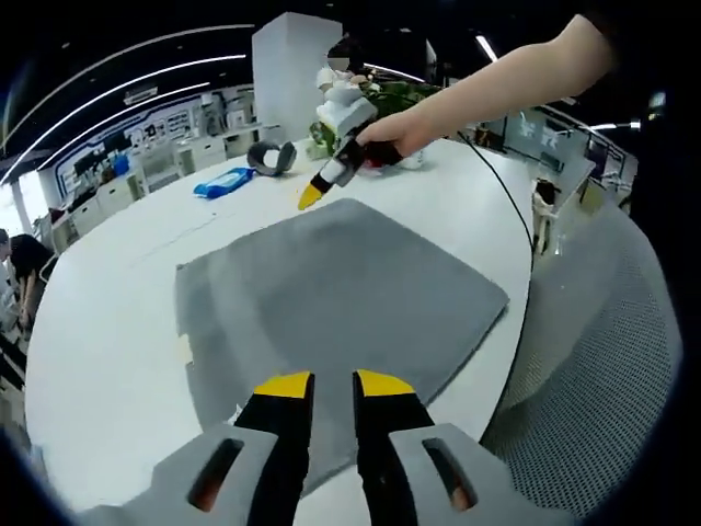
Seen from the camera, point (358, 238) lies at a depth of 0.365 meters.
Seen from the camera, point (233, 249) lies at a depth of 0.348 meters.
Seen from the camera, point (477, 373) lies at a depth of 0.186 meters.
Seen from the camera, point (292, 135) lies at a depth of 2.790 meters.
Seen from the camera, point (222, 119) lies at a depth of 2.567 meters.
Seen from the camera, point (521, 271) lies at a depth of 0.302 meters.
